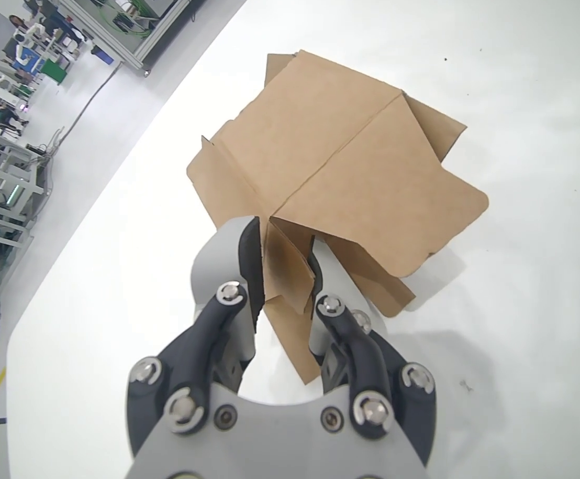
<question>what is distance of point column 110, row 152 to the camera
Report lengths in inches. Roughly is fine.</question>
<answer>84 in.</answer>
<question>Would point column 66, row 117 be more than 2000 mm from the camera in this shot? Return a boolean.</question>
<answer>True</answer>
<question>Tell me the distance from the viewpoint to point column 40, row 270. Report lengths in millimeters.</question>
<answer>2181 mm.</answer>
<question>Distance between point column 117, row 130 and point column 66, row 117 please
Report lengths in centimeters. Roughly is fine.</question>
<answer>231 cm.</answer>
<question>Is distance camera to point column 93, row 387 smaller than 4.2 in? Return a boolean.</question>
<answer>False</answer>
